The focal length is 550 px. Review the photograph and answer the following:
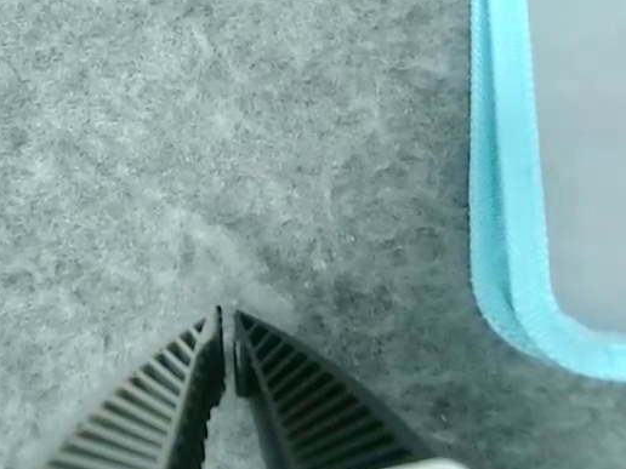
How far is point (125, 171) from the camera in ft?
0.564

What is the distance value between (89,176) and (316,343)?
8.9cm

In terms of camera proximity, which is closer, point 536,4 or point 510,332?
point 510,332

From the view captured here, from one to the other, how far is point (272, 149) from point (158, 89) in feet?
0.150

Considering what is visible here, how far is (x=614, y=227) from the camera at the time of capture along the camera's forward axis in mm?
163

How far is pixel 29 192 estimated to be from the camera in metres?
0.170

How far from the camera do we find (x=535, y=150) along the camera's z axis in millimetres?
154

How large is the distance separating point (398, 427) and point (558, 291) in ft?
0.285

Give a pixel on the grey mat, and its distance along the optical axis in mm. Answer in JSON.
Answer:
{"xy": [130, 112], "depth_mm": 180}

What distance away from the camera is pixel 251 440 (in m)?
0.140

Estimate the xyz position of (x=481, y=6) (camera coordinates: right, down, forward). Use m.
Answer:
(0.054, -0.074, 0.183)

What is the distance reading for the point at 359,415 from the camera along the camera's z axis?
0.095 m

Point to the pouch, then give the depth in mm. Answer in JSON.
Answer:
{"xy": [609, 137], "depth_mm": 173}

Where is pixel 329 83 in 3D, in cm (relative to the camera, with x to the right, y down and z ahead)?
(0.5, -5.0, 18.1)

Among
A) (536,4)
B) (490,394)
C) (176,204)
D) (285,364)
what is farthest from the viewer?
(536,4)

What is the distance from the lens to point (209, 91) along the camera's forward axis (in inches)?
7.14

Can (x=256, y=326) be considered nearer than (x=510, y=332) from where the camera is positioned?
Yes

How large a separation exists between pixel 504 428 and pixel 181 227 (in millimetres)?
106

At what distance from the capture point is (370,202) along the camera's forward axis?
0.166 m
